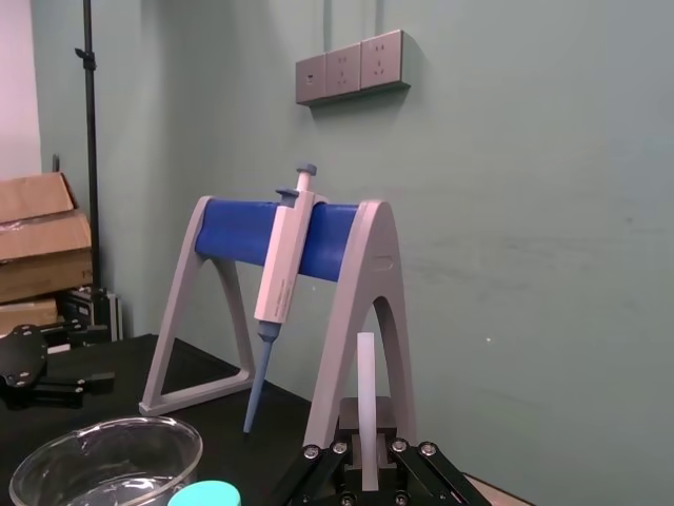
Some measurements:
Q1. From this vantage point, how far off is the spot at pixel column 33, row 250?
A1. 151.2 centimetres or so.

Q2. From this vantage point, how far off is the spot at pixel column 113, row 92?
A2. 155.4 centimetres or so.

Q3. From this vantage point, how far off is the spot at pixel column 538, row 280?
A3. 62.4 centimetres or so.

Q4. From this vantage point, how far off is the spot at pixel column 211, row 486?
A4. 20.7 centimetres or so.

